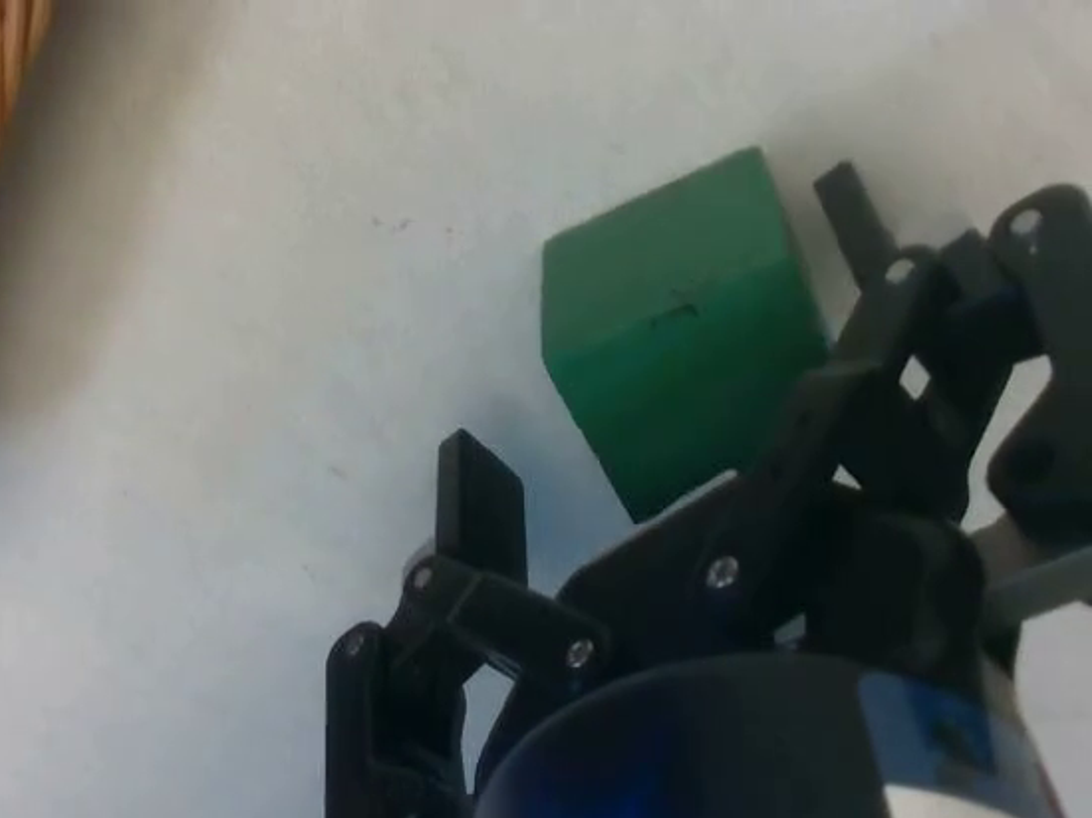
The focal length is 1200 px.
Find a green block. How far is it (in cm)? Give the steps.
Location: (685, 328)
Endpoints: (560, 395), (807, 282)
Size in the image = √((807 − 560)² + (395 − 282)²) = 272 px
True size ≈ 5.0 cm
Distance = focal length × true size ÷ size in the image = 1200 × 5.0 ÷ 272 = 22.1 cm
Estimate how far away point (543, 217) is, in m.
0.27
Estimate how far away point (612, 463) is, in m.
0.24
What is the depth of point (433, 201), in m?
0.27
